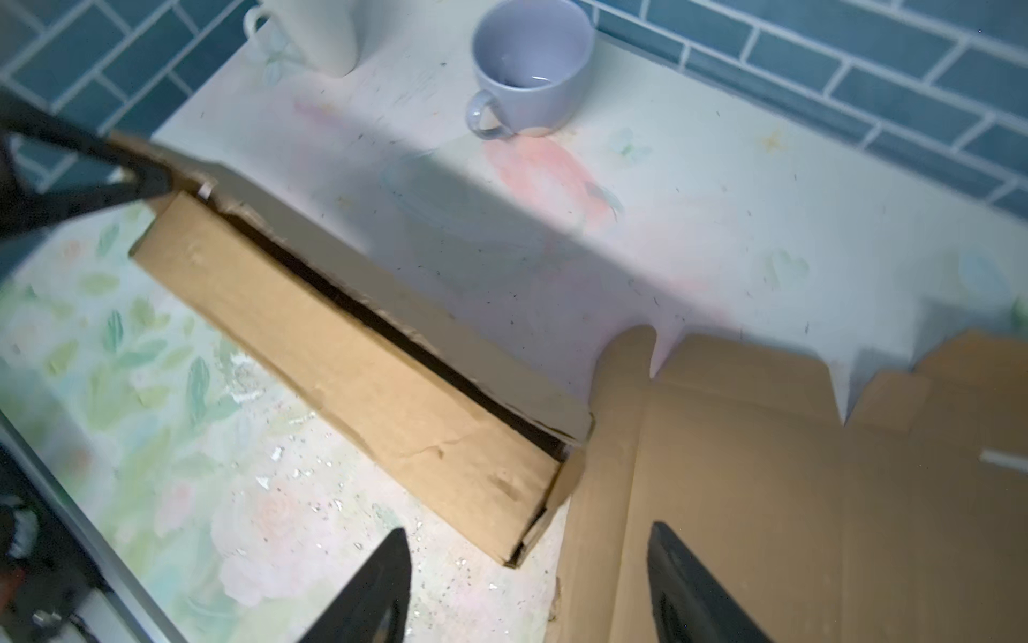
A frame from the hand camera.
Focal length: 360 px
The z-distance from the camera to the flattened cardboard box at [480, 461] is 16.0 cm.
